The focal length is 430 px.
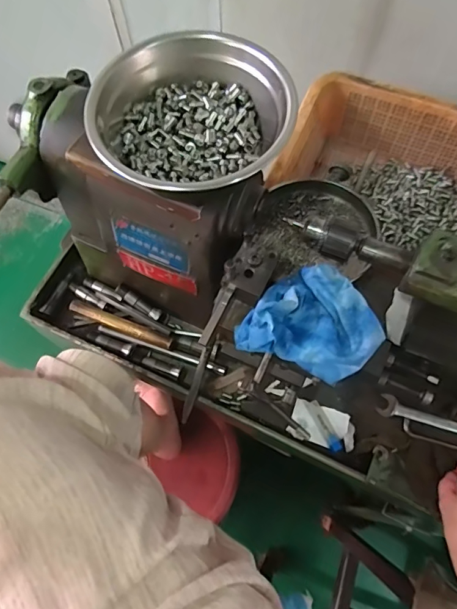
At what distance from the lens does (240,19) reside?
2.374ft

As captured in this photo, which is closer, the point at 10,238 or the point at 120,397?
the point at 120,397

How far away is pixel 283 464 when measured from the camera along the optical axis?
121.7cm

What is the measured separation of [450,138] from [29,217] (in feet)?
4.734

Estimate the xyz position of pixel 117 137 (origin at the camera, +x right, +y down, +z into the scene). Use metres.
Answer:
(-0.101, -0.152, 0.393)

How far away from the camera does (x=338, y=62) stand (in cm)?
72.2

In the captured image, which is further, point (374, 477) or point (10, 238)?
point (10, 238)

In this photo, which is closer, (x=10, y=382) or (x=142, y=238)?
(x=10, y=382)

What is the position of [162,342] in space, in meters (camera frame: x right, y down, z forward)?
(-0.092, 0.053, 0.604)

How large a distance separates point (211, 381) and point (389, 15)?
0.609 m

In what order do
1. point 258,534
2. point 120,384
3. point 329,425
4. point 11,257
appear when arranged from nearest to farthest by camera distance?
point 120,384 < point 329,425 < point 258,534 < point 11,257

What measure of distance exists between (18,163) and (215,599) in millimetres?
457

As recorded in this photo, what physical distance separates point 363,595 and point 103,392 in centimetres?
91.6

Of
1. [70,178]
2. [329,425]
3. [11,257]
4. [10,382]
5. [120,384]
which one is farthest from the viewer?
[11,257]

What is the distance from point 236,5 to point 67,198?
1.503 feet

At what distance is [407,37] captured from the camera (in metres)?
0.724

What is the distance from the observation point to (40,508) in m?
0.341

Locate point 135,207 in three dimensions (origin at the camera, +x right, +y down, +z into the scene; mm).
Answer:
(-97, -101, 451)

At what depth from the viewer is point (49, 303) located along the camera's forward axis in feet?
2.137

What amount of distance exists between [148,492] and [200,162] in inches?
12.09

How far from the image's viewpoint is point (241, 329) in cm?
40.6

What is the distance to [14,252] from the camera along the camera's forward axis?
61.73 inches

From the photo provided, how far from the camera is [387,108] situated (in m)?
0.643
